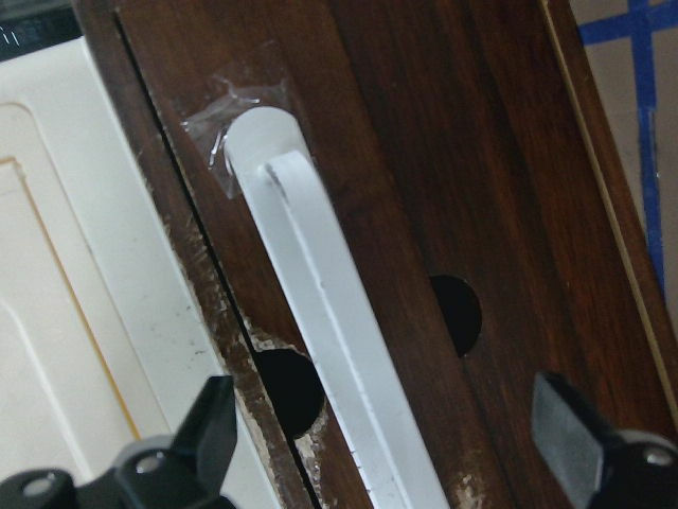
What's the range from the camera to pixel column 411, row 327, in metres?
0.210 meters
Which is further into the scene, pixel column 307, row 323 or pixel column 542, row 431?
pixel column 307, row 323
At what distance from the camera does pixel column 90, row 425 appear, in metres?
0.189 meters
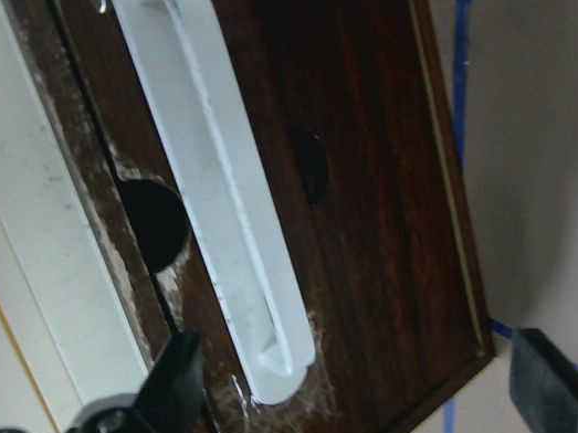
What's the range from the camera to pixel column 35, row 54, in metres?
0.181 meters
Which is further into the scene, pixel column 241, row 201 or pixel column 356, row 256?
pixel column 356, row 256
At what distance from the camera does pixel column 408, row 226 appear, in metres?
0.288 meters
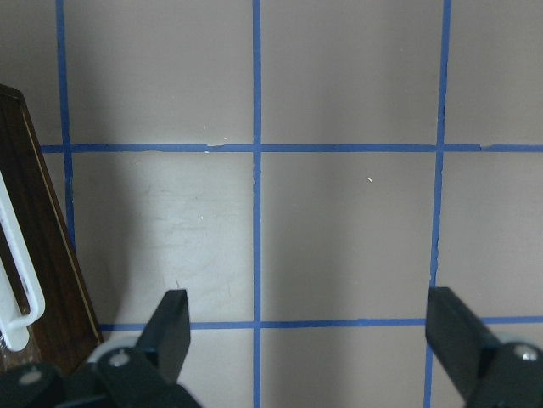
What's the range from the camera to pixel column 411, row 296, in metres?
0.538 meters
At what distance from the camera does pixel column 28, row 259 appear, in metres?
0.349 meters
